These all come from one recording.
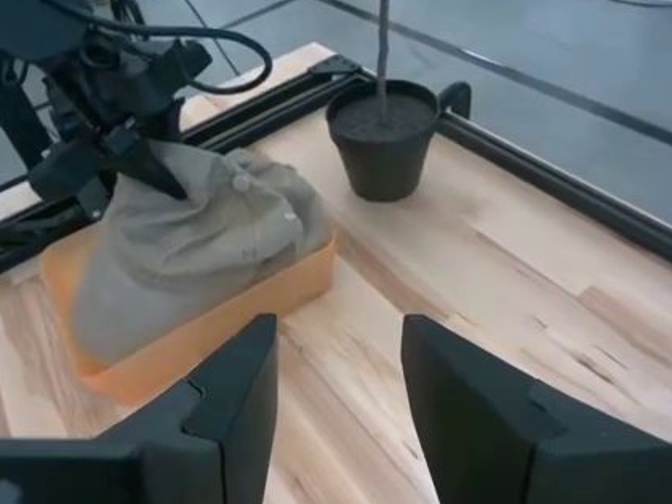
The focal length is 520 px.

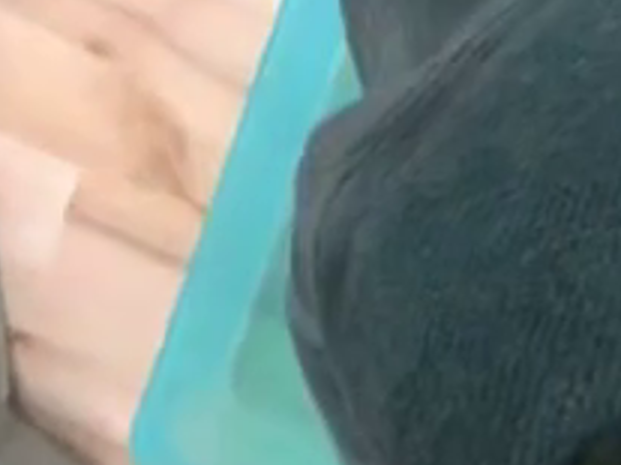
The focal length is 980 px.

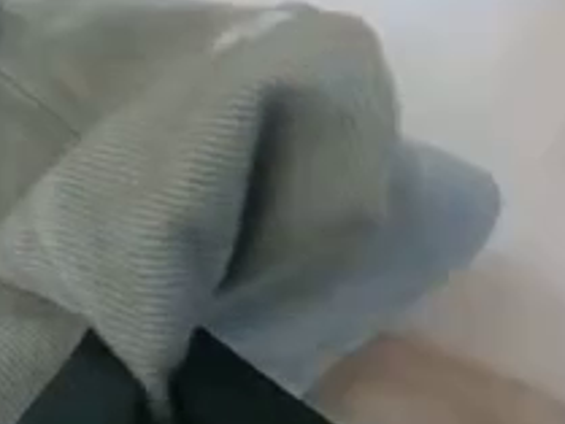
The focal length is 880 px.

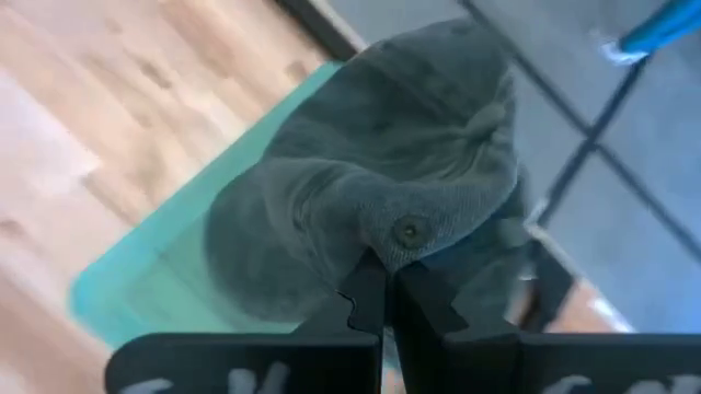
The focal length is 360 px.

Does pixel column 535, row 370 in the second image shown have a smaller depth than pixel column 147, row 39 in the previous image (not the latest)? yes
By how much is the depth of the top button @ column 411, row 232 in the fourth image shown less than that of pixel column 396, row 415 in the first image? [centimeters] 32.8 cm
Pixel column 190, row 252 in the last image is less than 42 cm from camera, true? yes
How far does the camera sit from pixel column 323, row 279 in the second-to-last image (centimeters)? roughly 12.4 cm
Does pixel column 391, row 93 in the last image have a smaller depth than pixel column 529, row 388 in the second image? no
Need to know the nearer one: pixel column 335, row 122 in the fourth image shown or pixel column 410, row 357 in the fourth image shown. pixel column 410, row 357 in the fourth image shown
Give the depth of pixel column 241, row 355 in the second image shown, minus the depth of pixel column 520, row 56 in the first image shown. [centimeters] -218.5 cm
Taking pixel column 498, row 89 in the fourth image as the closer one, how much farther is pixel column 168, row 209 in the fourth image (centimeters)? roughly 14.7 cm
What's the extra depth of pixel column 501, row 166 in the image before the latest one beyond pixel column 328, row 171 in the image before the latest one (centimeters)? roughly 4.0 cm
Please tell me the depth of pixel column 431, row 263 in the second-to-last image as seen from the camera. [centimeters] roughly 14.4 cm
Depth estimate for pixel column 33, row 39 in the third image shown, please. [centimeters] roughly 14.6 cm
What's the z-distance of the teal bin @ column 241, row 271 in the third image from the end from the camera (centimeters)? roughly 37.3 cm
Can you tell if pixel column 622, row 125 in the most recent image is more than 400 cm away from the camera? no
